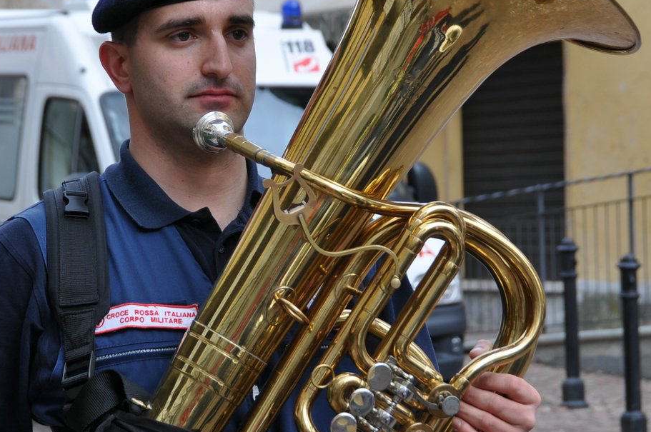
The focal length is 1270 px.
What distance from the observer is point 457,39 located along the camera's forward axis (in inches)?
81.6

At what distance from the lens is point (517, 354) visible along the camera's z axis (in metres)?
2.03

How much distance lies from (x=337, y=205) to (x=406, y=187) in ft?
20.1

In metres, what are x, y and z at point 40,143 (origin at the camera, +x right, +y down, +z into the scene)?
(-1.77, -0.45, 7.88)

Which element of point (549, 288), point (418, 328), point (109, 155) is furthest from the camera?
point (549, 288)

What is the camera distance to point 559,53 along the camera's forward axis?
463 inches

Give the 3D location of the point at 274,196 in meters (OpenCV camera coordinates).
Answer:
(-0.08, -0.03, 1.95)

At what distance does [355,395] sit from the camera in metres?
1.89

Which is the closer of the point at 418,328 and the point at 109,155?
the point at 418,328

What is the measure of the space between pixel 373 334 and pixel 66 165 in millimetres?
6030

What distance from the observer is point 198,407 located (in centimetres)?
192

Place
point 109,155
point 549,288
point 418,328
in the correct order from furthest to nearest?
point 549,288, point 109,155, point 418,328

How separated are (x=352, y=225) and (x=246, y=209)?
40cm

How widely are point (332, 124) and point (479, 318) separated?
979 centimetres

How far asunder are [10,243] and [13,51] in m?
6.33

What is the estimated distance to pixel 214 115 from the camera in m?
2.10

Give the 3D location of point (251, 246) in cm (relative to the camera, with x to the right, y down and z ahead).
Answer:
(-11, 5, 196)

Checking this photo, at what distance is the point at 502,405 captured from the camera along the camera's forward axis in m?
2.01

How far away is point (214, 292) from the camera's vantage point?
1.97 m

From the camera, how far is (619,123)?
1110 centimetres

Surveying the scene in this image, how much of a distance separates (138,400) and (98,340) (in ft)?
0.50

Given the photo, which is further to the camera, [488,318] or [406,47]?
[488,318]
